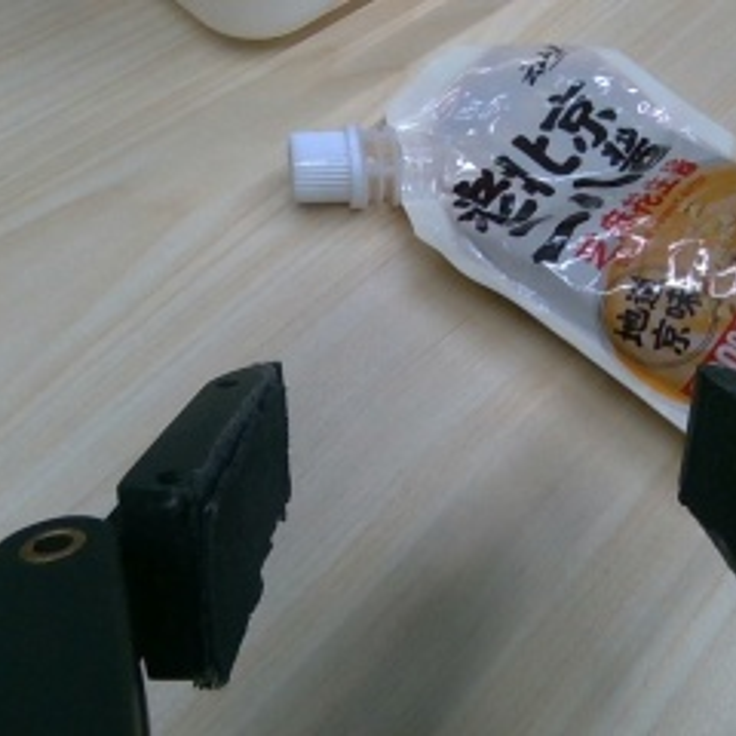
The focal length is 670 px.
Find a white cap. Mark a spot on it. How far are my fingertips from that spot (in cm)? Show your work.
Where the fingertips would meet: pixel (486, 412), depth ≈ 11.4 cm
White cap: pixel (326, 161), depth ≈ 16.3 cm
Forward = object depth - fingertip depth = 16.3 - 11.4 = 4.9 cm
Right of the fingertips ≈ -3.5 cm
Down from the fingertips ≈ -5.8 cm
Distance = √(forward² + right² + down²) = √(4.9² + (-3.5)² + (-5.8)²) = 8.4 cm
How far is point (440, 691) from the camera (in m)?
0.128
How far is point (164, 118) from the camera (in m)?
0.189
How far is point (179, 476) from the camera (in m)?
0.069
